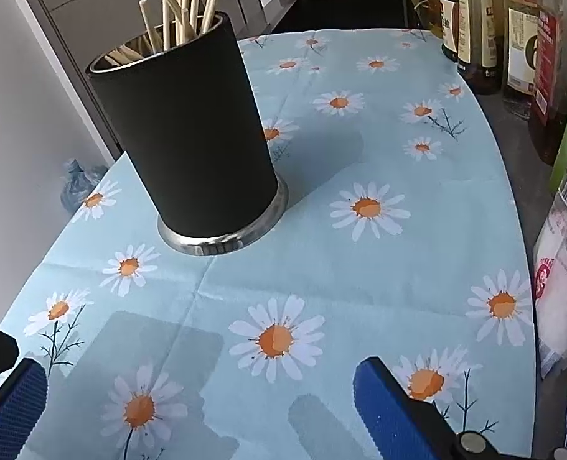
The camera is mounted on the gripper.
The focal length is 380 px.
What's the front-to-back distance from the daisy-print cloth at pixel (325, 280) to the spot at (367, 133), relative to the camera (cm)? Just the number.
11.9
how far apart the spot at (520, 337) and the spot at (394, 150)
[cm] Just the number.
21.5
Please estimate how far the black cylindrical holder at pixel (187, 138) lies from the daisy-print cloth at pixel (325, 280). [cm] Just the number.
13.4
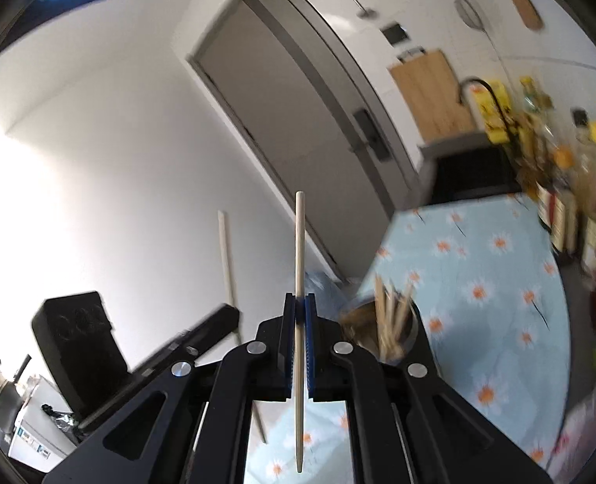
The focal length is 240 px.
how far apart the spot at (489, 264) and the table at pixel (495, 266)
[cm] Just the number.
1.6
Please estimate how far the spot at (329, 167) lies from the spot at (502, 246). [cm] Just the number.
111.3
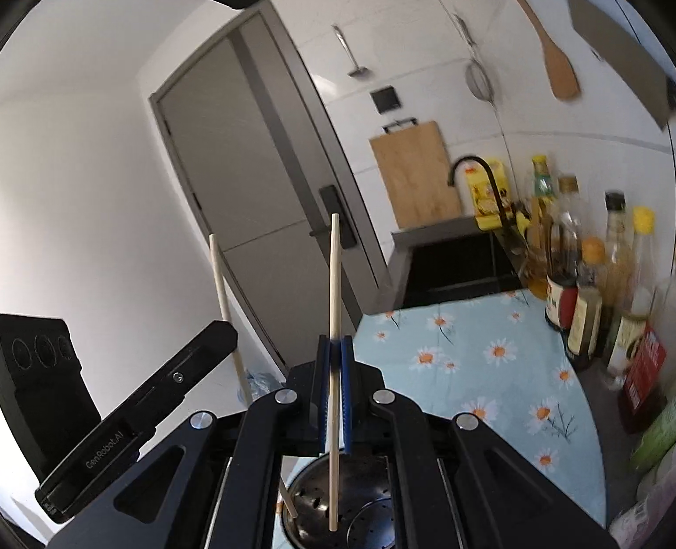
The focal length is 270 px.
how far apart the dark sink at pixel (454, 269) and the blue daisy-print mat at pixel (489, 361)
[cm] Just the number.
61.2
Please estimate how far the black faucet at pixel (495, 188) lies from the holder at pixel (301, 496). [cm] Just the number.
87.8
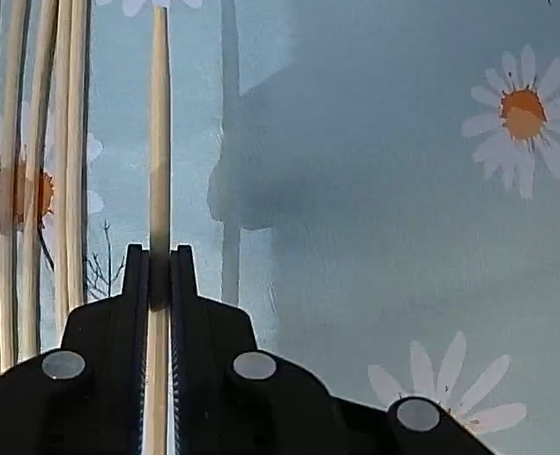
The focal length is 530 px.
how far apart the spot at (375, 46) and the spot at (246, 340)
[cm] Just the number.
9.8
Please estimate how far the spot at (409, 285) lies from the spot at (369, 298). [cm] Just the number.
1.3
